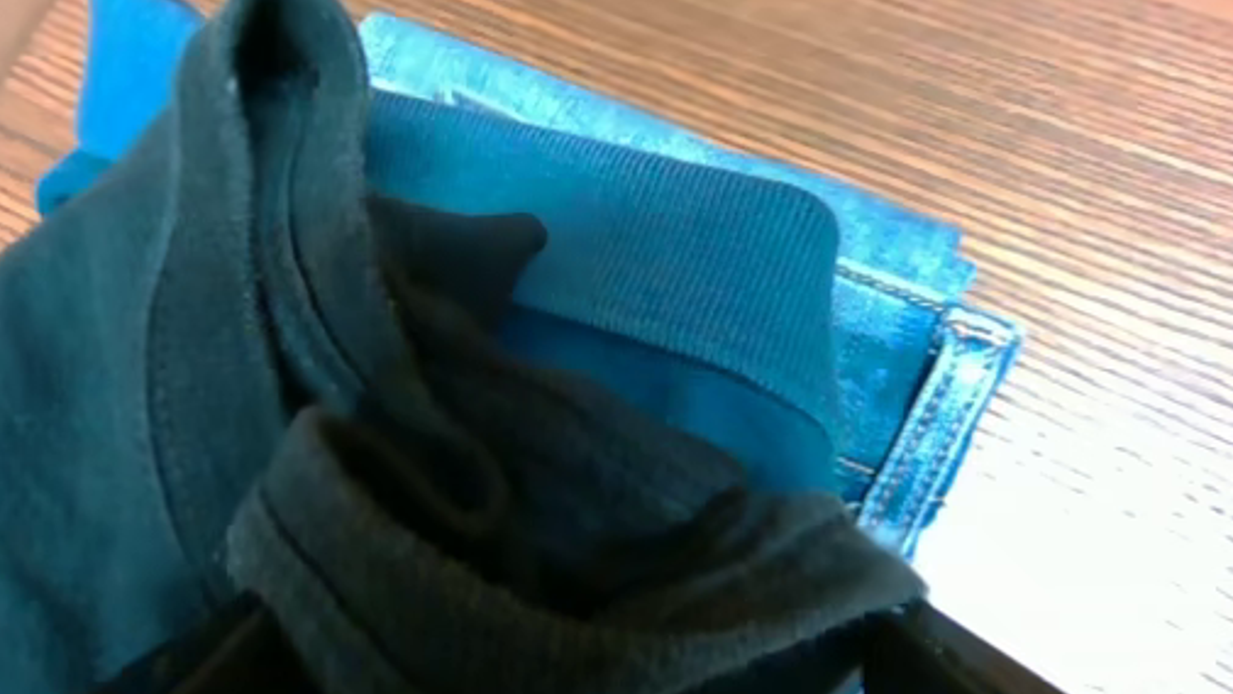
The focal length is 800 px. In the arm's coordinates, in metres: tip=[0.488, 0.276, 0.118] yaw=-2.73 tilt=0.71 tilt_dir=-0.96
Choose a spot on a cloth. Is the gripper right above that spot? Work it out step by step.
Cloth: pixel (218, 338)
Spot straight below the gripper: (585, 621)
Gap right in the image: about -0.041 m
Gap up in the image: about 0.032 m
Image right, in the arm's axes = (cos(yaw), sin(yaw)) = (cos(-2.73), sin(-2.73)) = (-0.916, -0.400)
Image up, in the arm's axes = (-sin(yaw), cos(yaw)) = (0.400, -0.916)
Move = gap right * image right + gap up * image up = -0.041 * (-0.916, -0.400) + 0.032 * (0.400, -0.916) = (0.050, -0.013) m
Goal = tip + move = (0.488, 0.276) + (0.050, -0.013) = (0.538, 0.263) m
Length of the move = sqrt(0.050^2 + (-0.013)^2) = 0.052 m
Lined up (within 0.02 m)? 0.052 >= 0.02, so no
